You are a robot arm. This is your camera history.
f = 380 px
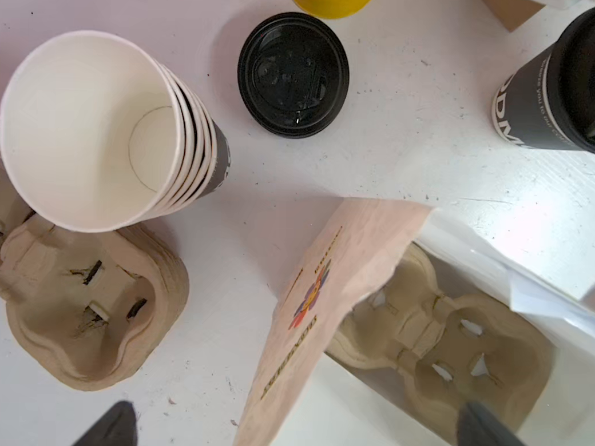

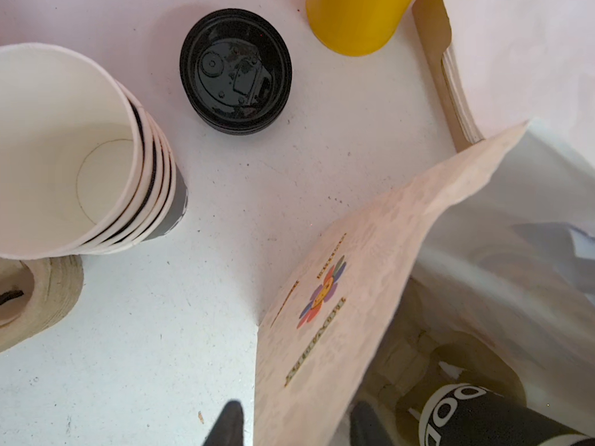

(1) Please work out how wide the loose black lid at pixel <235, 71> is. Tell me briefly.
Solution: Roughly 9.1 centimeters.
